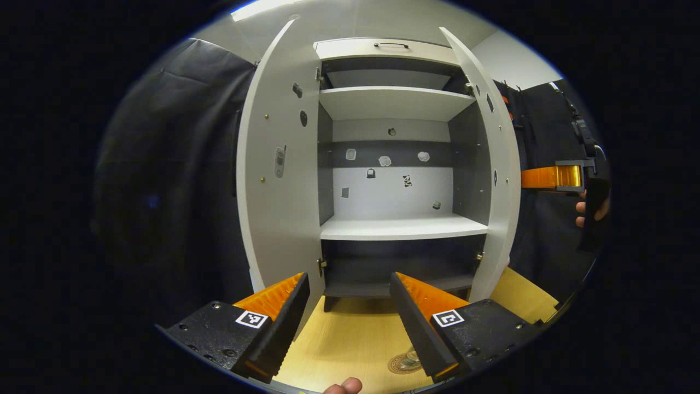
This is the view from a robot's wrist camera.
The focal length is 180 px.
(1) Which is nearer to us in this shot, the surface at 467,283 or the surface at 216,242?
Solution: surface at 467,283
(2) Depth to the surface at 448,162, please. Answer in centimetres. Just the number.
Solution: 61.3
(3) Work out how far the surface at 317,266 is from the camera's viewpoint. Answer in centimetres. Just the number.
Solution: 36.3
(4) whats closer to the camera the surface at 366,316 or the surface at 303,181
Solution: surface at 303,181
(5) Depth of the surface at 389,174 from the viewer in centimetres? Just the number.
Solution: 63.6
